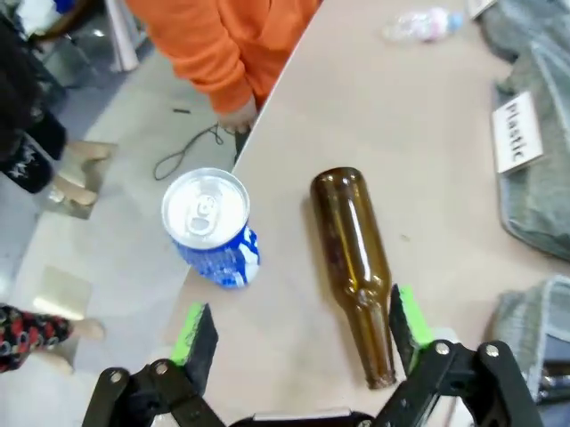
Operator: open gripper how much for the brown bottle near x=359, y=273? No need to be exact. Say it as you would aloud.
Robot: fifty millimetres
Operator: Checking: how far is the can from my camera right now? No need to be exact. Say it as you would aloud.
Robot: one hundred eighty-two millimetres
